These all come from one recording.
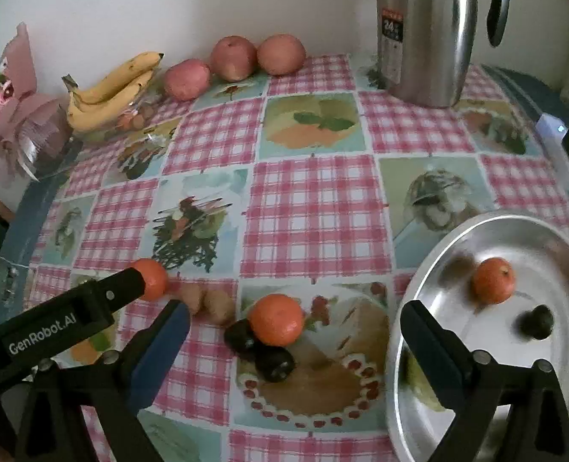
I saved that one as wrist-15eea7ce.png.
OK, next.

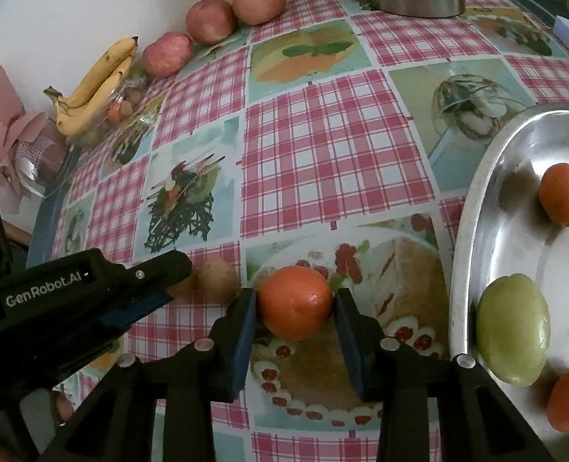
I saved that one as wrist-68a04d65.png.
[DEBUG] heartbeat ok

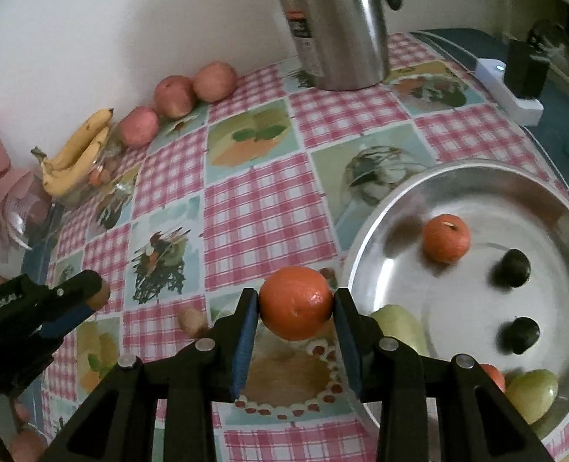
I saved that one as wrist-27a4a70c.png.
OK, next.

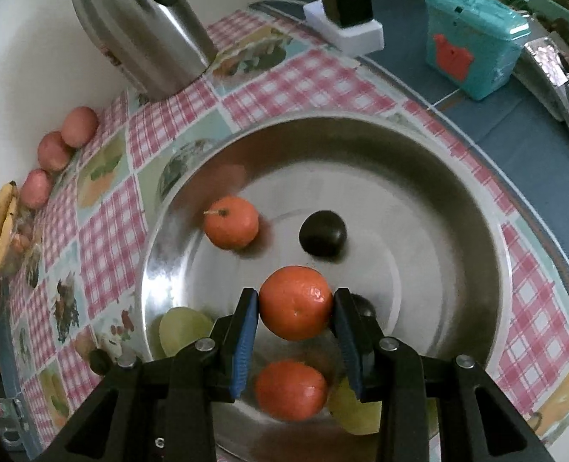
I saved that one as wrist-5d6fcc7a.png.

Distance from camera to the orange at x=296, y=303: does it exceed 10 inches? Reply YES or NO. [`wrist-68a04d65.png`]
NO

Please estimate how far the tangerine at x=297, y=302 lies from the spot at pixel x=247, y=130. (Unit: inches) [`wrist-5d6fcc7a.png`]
~5 inches

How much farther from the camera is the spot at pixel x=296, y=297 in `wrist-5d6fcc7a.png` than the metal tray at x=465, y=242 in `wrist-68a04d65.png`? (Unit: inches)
1 inch

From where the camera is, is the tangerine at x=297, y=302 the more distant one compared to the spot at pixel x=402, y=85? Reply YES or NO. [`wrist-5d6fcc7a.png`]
NO

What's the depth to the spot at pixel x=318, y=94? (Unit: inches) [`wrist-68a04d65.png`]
~7 inches

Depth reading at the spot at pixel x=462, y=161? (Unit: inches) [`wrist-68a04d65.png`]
~5 inches

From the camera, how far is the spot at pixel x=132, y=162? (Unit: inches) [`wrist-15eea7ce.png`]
~12 inches

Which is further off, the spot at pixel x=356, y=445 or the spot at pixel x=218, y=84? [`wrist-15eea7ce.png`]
the spot at pixel x=218, y=84

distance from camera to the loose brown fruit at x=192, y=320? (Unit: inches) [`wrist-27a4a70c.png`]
~8 inches

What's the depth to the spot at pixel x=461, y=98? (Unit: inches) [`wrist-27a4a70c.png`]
~9 inches

